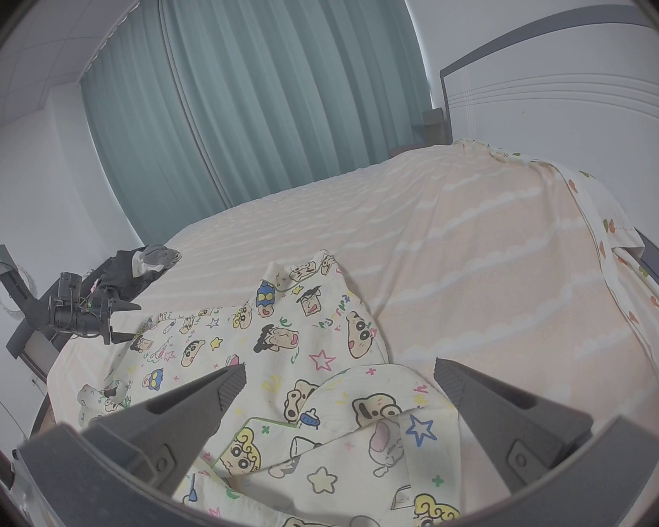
distance camera to the surface at (346, 408) (centimetres):
13.8
measured depth of the surface at (157, 307) (centimetres):
44.5
the surface at (326, 251) to the surface at (347, 350) depth separation (centimetres):
16.2
